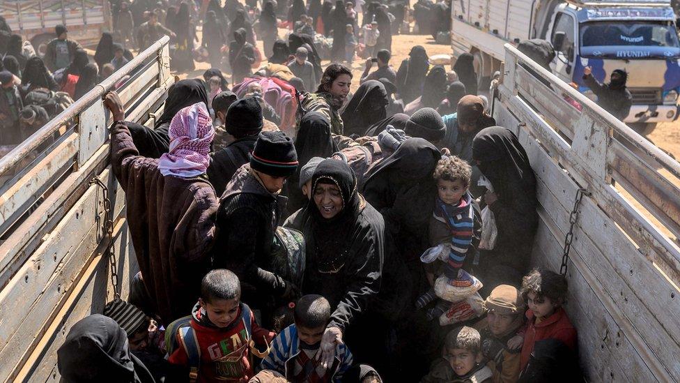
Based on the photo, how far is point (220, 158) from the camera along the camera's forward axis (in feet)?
12.5

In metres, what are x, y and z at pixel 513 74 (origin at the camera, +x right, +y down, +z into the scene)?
(1.33, -0.90, 5.08)

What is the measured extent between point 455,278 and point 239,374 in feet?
4.60

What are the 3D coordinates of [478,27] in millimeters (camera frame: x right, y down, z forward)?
(3175, -3740, 15141)

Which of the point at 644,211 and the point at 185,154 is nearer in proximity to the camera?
the point at 185,154

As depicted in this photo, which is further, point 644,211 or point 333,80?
point 644,211

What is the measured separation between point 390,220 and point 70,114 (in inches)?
72.1

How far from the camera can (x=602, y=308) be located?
9.80ft

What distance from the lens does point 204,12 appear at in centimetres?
2347

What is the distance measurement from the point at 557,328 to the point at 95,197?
7.74 feet

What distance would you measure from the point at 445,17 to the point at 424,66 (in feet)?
40.1

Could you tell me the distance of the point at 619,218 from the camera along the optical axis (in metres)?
2.89

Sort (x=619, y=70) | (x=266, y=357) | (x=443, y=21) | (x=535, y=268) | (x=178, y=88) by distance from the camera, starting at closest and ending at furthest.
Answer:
(x=266, y=357) → (x=535, y=268) → (x=178, y=88) → (x=619, y=70) → (x=443, y=21)

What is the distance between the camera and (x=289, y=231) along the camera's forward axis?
3.29 metres

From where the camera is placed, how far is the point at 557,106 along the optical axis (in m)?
3.97

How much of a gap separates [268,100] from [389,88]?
1.76 meters

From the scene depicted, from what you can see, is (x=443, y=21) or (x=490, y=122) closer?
(x=490, y=122)

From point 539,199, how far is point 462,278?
2.51 ft

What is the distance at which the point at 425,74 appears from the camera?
34.7 ft

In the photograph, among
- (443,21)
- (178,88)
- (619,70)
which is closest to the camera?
(178,88)

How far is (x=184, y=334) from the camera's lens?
9.44ft

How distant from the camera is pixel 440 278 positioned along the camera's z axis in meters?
3.82

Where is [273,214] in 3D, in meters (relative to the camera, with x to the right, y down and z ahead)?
(-0.31, 0.11, 3.04)
